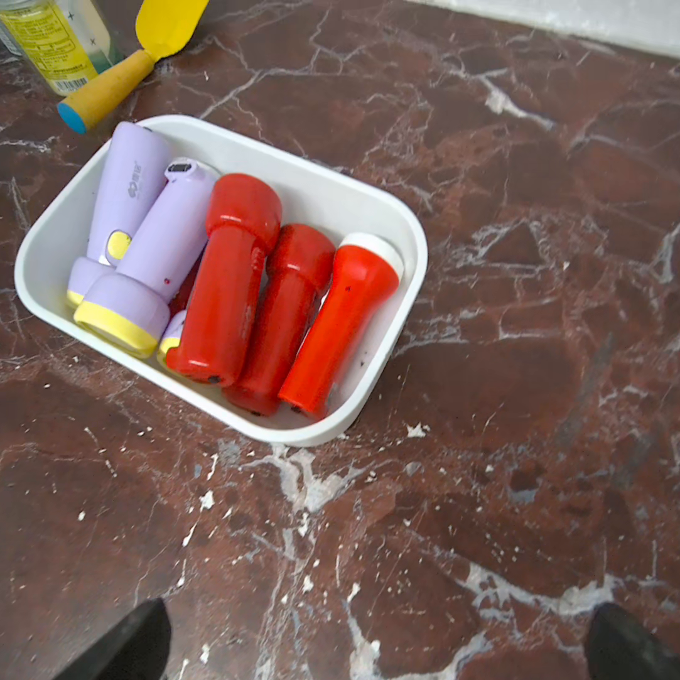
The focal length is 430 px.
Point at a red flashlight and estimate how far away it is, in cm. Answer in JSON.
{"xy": [369, 268], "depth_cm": 27.7}
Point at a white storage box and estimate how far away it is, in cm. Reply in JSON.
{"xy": [331, 202], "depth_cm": 29.6}
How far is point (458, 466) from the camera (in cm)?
27.6
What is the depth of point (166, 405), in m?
0.302
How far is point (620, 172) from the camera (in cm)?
34.8
